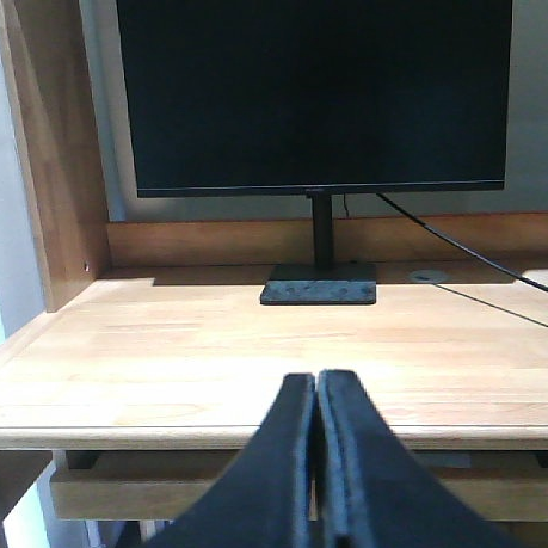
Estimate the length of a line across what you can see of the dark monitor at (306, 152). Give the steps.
Physical size ≈ 52.7 cm
Opposite edges: (131, 152), (505, 152)
Apparent size = 505 - 131 = 374 px
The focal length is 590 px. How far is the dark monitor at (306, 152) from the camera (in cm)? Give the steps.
Depth = focal length * physical size / apparent size = 590 * 52.7 / 374 = 83.1 cm
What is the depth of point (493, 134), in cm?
82.0
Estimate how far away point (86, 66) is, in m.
0.96
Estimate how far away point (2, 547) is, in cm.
68.4
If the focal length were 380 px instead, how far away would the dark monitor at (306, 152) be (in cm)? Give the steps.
Depth = focal length * physical size / apparent size = 380 * 52.7 / 374 = 53.5 cm
